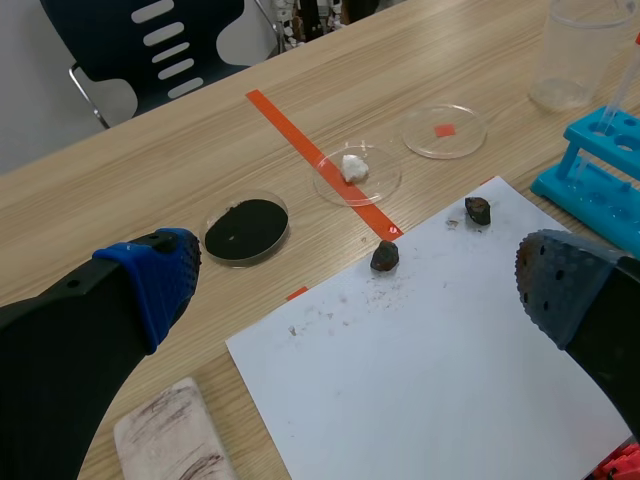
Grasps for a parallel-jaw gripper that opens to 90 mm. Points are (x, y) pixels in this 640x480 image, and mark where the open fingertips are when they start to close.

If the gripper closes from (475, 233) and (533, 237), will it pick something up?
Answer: No

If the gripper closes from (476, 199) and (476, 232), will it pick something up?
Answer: Yes

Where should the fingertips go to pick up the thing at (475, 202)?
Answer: [[449, 214], [504, 217]]

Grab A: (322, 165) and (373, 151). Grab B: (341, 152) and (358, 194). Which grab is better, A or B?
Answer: B

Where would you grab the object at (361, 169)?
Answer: [[331, 173], [377, 168]]

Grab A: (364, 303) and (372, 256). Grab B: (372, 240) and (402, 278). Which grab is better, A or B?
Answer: B

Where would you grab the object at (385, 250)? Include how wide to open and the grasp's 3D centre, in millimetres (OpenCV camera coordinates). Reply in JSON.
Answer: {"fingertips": [[359, 260], [410, 259]], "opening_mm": 44, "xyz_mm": [53, 11, 343]}

